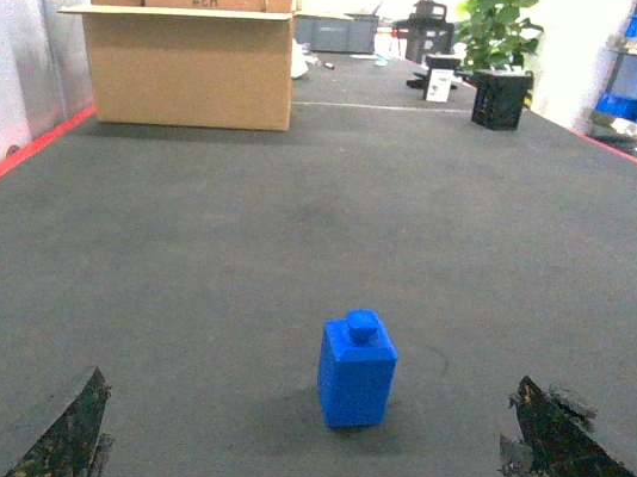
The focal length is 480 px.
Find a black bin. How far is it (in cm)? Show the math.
Location: (503, 88)
Opposite edges: (475, 99), (523, 100)
Size in pixels = √((523 - 475)² + (100 - 99)²) = 48 px
True size ≈ 12.3 cm
Depth = focal length · true size / size in pixels = 480 · 12.3 / 48 = 123.0 cm
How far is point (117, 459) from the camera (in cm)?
34.1
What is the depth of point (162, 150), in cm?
97.9
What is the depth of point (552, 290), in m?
0.560
